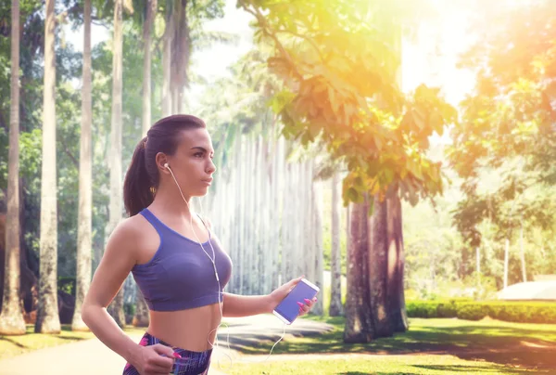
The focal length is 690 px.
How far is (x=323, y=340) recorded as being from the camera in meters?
7.43

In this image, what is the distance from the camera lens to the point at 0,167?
6305 mm

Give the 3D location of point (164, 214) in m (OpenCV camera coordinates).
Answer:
(-0.19, 0.05, 1.17)

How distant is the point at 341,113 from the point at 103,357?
3.32m

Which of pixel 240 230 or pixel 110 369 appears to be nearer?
pixel 110 369

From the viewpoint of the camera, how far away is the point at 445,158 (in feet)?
25.6

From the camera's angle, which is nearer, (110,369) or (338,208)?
(110,369)

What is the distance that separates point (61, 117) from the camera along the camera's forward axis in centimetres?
754

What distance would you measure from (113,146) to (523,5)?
15.3ft

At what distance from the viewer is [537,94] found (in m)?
6.77

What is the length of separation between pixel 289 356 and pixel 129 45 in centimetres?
432

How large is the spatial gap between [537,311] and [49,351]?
5.59 m

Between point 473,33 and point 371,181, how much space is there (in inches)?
143

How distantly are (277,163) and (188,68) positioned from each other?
5.78 meters

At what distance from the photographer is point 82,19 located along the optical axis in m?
7.36

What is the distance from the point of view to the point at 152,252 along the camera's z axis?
1106mm

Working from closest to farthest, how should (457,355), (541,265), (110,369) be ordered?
(110,369), (457,355), (541,265)

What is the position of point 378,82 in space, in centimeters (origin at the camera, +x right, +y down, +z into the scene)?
(46, -48, 316)

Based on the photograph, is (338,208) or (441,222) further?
(441,222)

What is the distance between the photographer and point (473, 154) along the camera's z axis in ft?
24.7

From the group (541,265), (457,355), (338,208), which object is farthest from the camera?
(338,208)

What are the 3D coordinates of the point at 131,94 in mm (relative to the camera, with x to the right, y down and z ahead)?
(-1967, -1247, 9250)

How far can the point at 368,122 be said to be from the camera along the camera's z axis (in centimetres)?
340
